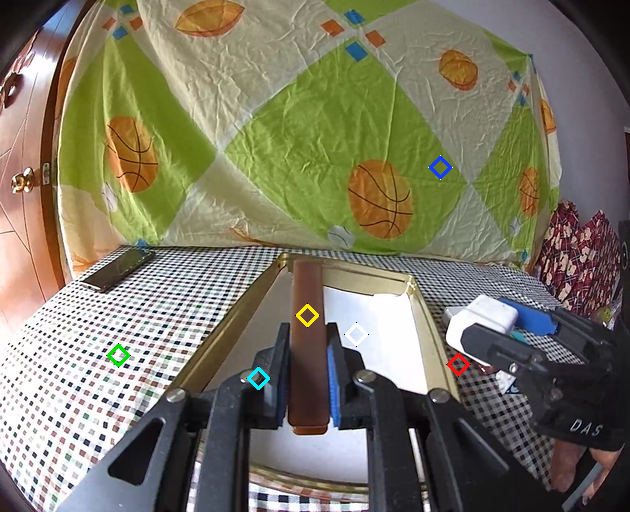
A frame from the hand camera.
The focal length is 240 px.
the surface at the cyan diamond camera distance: 0.077 m
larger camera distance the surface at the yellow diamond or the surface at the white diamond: The surface at the white diamond
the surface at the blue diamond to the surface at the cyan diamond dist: 0.533 m
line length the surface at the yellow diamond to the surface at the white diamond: 0.170 m
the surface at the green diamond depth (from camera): 0.181 m
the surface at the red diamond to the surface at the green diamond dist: 0.376 m
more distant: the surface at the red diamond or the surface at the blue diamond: The surface at the blue diamond
